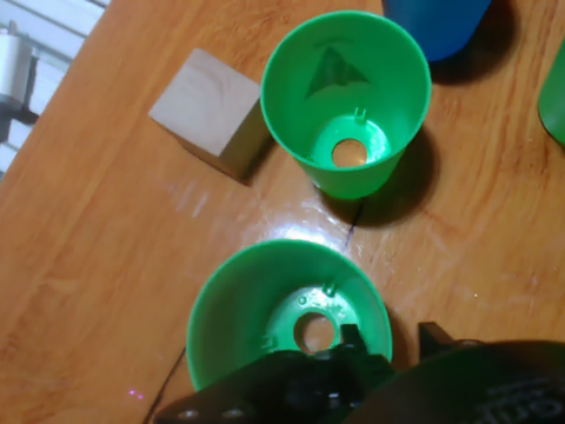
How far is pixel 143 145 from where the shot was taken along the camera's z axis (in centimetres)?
35.1

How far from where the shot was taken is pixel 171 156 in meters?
0.35

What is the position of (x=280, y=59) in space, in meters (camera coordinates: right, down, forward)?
(-0.001, -0.072, 0.251)

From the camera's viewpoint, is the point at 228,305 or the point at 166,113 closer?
the point at 228,305

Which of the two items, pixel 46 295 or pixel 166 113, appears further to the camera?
pixel 46 295

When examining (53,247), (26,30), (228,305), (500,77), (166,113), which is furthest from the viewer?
(26,30)

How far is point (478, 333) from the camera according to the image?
29.4 cm

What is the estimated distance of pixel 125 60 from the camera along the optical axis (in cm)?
36.5

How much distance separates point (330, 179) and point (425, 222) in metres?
0.08

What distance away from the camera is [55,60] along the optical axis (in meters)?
0.38

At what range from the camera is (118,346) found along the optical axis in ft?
1.07

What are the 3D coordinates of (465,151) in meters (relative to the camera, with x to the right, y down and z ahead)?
(0.110, -0.036, 0.316)

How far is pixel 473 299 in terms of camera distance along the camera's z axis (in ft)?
0.98

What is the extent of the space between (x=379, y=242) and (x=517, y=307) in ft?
0.28

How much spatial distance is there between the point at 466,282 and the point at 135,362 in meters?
0.20

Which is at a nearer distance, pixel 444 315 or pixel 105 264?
pixel 444 315

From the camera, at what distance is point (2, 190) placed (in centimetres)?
36.1

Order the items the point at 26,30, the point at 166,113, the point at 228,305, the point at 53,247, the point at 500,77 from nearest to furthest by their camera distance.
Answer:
the point at 228,305, the point at 166,113, the point at 500,77, the point at 53,247, the point at 26,30

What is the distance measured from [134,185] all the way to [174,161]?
0.03 metres

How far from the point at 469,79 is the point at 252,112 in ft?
0.45

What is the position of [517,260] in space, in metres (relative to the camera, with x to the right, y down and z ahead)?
(0.133, 0.028, 0.299)

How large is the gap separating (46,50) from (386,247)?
0.891 feet

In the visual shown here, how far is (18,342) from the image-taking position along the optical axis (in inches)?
13.29
